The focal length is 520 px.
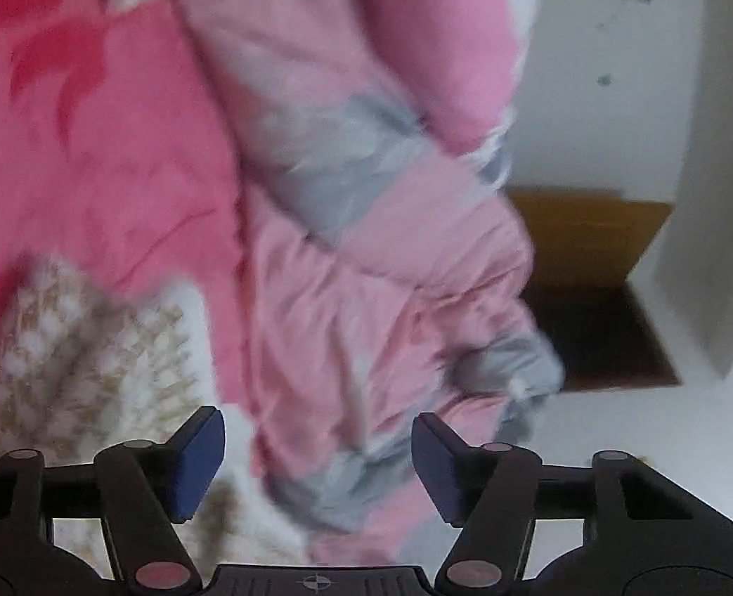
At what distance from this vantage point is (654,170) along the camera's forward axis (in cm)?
238.7

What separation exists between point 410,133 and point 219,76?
0.657 feet

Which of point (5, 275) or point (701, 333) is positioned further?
point (701, 333)

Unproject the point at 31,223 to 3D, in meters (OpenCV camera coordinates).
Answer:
(-0.121, -0.028, 0.163)

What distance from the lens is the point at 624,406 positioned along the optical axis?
2153 mm

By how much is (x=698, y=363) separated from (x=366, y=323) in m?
2.487

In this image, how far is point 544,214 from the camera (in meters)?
2.360

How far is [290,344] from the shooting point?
464mm

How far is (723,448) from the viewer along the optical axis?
1885 mm

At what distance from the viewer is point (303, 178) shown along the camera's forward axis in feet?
1.330

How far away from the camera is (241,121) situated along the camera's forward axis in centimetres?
34.3

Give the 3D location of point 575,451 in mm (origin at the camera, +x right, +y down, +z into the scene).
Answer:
(871, 626, 1994)

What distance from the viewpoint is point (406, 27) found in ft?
1.215

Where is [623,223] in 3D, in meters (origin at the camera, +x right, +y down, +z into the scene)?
(1.266, -0.363, 2.347)

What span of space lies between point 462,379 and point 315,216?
0.409 metres

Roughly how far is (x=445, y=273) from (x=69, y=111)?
51.6 centimetres

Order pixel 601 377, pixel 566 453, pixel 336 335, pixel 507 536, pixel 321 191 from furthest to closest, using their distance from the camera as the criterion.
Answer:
pixel 601 377 → pixel 566 453 → pixel 336 335 → pixel 321 191 → pixel 507 536

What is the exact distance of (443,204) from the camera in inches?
21.58

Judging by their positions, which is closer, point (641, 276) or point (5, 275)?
point (5, 275)

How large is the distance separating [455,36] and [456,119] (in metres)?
0.135

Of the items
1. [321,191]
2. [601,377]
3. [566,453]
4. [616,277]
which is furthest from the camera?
[616,277]

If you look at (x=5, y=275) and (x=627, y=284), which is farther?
(x=627, y=284)

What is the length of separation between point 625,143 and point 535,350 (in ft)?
6.635
